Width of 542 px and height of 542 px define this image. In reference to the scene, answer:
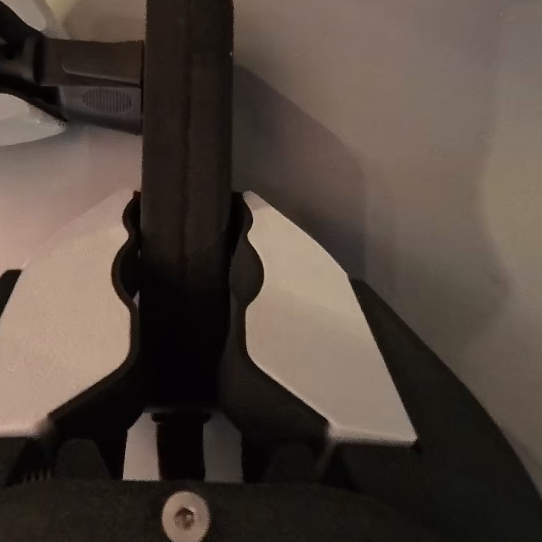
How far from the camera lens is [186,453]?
4.79 inches

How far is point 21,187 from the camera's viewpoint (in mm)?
130

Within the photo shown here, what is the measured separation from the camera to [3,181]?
0.129 m

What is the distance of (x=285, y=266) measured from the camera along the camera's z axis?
9.9 cm

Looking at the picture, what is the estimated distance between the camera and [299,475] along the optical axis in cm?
6.2

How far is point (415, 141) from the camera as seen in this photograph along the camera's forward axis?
0.157 metres

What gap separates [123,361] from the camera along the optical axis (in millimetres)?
71

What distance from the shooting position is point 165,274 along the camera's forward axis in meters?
0.105

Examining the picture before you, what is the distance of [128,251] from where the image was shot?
0.096 meters
